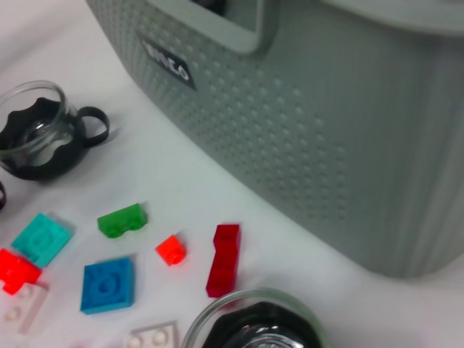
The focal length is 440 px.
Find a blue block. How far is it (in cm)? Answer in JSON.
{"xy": [107, 285], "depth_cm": 29.2}
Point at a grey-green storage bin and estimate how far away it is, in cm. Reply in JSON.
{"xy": [326, 123], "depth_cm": 17.4}
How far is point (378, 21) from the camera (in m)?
0.113
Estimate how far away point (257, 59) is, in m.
0.178
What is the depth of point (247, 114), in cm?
22.3
